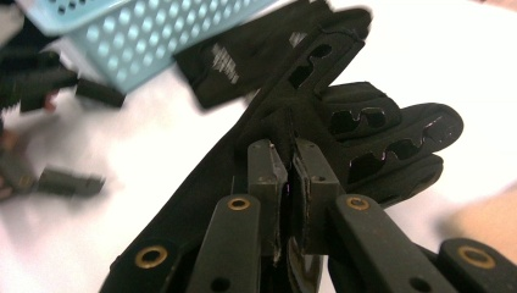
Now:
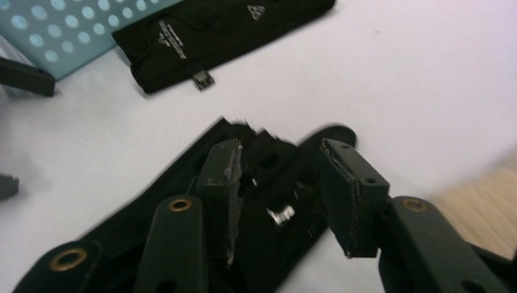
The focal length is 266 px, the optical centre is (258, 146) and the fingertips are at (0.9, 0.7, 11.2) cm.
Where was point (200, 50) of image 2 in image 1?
[251, 72]
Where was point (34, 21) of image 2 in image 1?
[114, 45]
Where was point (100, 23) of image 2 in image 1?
[161, 48]
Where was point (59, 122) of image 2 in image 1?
[127, 131]
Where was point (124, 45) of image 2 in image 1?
[185, 67]
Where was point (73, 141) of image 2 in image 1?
[142, 148]
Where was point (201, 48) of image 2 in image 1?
[252, 69]
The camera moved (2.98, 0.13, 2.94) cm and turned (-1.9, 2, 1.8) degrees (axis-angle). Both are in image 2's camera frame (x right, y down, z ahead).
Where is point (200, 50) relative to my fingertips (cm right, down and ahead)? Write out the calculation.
In image 1: (251, 72)
Lens distortion: small
Without the rotation = (251, 72) rotated by (1.9, -2, -1.8) degrees = (239, 63)
Parallax in x = 239 - 200 = 39 px
Pixels from centre = 239 - 258 = -19 px
Depth = (focal length * move right - pixels from centre * move ahead) / parallax = (266 * 2.98 - (-19) * 2.94) / 39 = (792.68 - (-55.86)) / 39 = 848.54 / 39 = 21.8 cm
Right of the camera = (x - centre x) * depth / focal length = (200 - 258) * 21.8 / 266 = -4.8 cm
Down from the camera = (y - centre y) * depth / focal length = (50 - 146) * 21.8 / 266 = -7.9 cm
From the fingertips = (right, down, depth) - fingertips = (-4.8, -7.9, 21.8) - (0.9, 0.7, 11.2) = (-5.7, -8.6, 10.6) cm
Is that point where the fingertips would close? no
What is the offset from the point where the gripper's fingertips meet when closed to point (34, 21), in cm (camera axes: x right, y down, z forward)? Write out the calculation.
In image 1: (114, 45)
Lens distortion: small
Without the rotation = (114, 45) rotated by (1.9, -2, -1.8) degrees = (96, 38)
Parallax in x = 96 - 34 = 62 px
Pixels from centre = 96 - 258 = -162 px
Depth = (focal length * move right - pixels from centre * move ahead) / parallax = (266 * 2.98 - (-162) * 2.94) / 62 = (792.68 - (-476.28)) / 62 = 1268.96 / 62 = 20.5 cm
Right of the camera ~ -17.4 cm
Down from the camera ~ -9.7 cm
From the fingertips = (right, down, depth) - fingertips = (-17.4, -9.7, 20.5) - (0.9, 0.7, 11.2) = (-18.3, -10.4, 9.3) cm
Is that point where the fingertips would close? no
